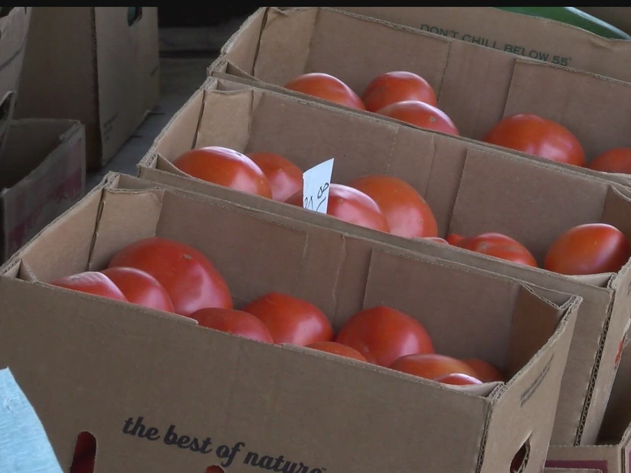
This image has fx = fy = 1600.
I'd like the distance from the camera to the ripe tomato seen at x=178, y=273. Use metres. 1.22 m.
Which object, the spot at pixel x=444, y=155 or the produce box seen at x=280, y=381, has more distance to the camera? The spot at pixel x=444, y=155.
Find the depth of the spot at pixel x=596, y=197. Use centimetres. 138 cm.
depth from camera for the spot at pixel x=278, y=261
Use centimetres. 126 cm.
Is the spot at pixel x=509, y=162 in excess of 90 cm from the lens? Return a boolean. True
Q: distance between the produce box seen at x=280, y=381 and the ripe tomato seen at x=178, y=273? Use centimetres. 20 cm.
